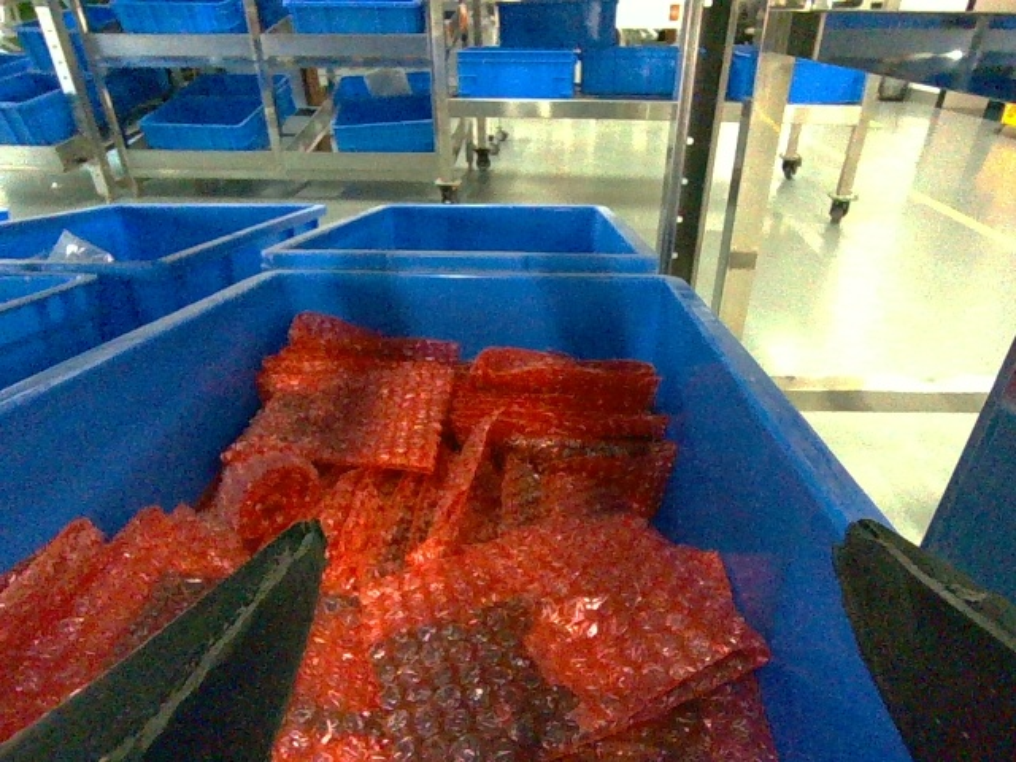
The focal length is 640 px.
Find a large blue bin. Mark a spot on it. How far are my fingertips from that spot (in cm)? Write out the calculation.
Where the fingertips would meet: pixel (575, 539), depth: about 10.1 cm
Large blue bin: pixel (400, 237), depth: about 97.2 cm
Ahead = object depth - fingertip depth = 97.2 - 10.1 = 87.1 cm
Right of the fingertips: about -18.9 cm
Down from the fingertips: about -26.5 cm
Distance = sqrt(ahead^2 + right^2 + down^2) = sqrt(87.1^2 + (-18.9)^2 + (-26.5)^2) = 93.0 cm
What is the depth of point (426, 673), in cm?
23.9
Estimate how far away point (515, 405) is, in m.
0.444
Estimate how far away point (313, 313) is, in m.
0.504
